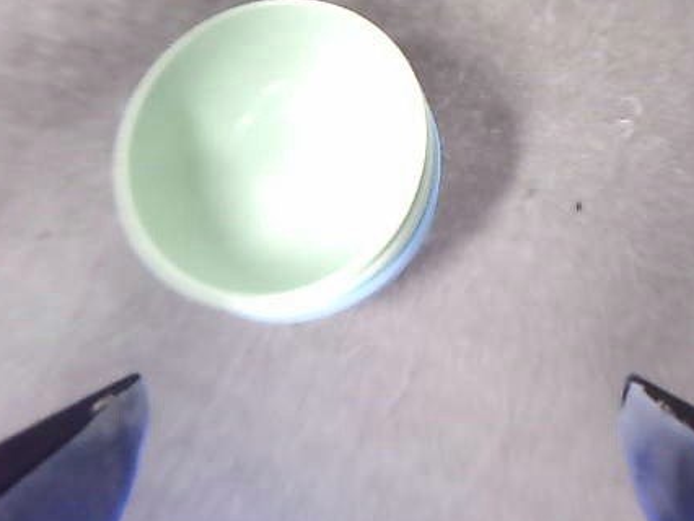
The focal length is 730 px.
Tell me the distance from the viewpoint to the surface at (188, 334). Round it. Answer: 40 centimeters
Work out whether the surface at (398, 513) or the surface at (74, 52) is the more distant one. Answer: the surface at (74, 52)
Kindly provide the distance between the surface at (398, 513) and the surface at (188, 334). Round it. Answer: 14 centimeters
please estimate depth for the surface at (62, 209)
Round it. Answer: 44 centimeters
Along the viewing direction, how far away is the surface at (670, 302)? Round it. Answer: 33 centimeters
